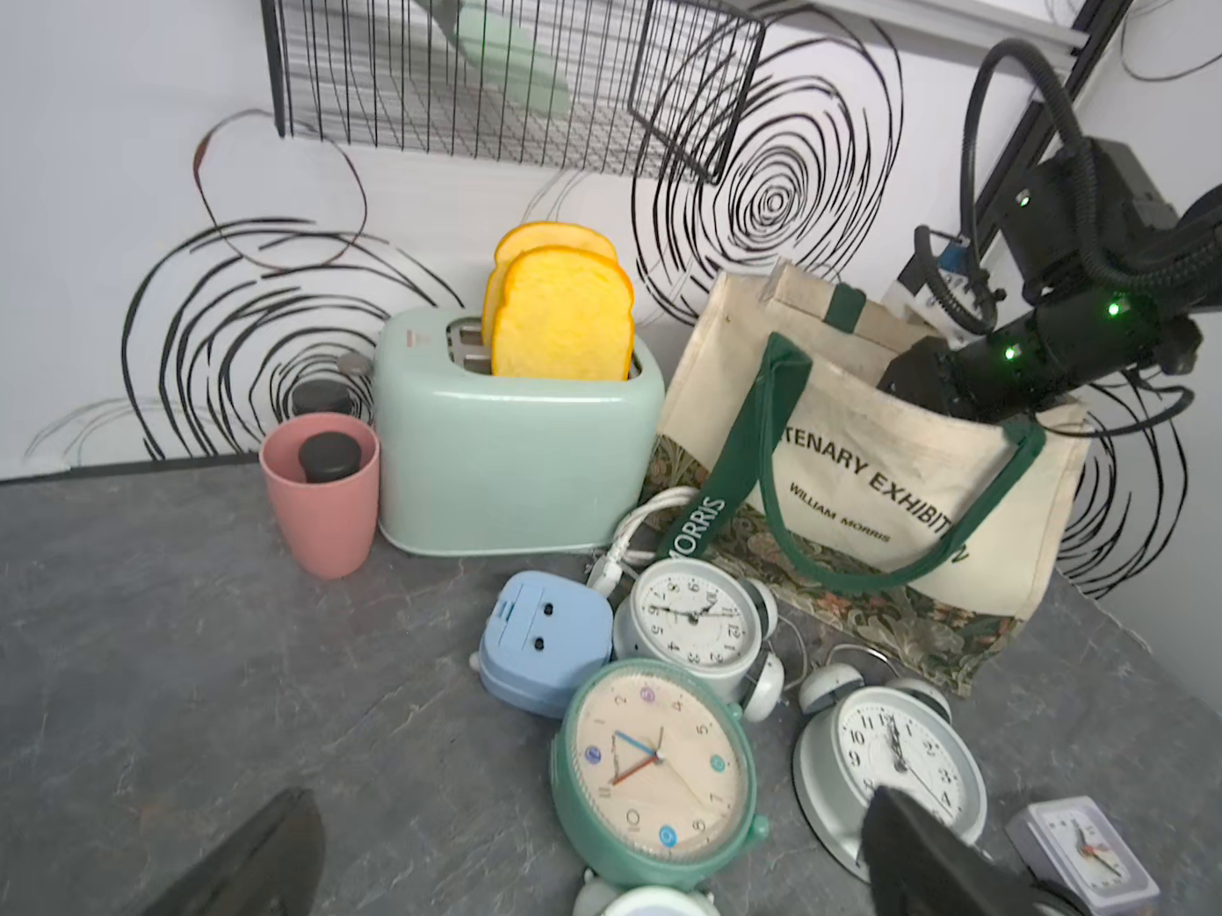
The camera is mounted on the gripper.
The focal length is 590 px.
Query: Need to know how long the pink cup is before moving on. Give it in inches. Tell me briefly.
Result: close to 4.6 inches
Query: How much distance separates the camera from the pink cup? Give it in inches. Tell me briefly.
Result: 16.3 inches.
